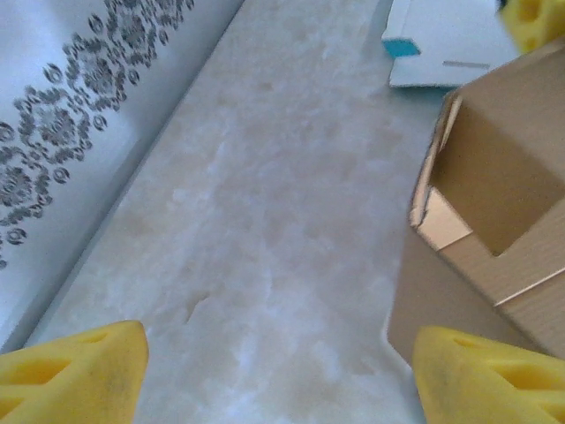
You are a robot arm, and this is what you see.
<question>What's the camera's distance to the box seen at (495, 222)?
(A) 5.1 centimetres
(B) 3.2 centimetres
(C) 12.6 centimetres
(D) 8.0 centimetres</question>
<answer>(C) 12.6 centimetres</answer>
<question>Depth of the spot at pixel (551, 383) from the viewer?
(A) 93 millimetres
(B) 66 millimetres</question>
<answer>(B) 66 millimetres</answer>
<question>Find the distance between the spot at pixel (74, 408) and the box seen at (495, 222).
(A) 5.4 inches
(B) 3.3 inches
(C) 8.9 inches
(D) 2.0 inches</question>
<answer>(A) 5.4 inches</answer>
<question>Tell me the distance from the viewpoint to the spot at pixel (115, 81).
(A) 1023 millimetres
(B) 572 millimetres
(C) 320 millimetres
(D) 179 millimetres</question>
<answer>(C) 320 millimetres</answer>
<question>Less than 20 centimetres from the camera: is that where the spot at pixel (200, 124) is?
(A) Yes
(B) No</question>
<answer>(B) No</answer>
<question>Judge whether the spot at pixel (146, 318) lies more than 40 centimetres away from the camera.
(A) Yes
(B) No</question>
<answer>(B) No</answer>
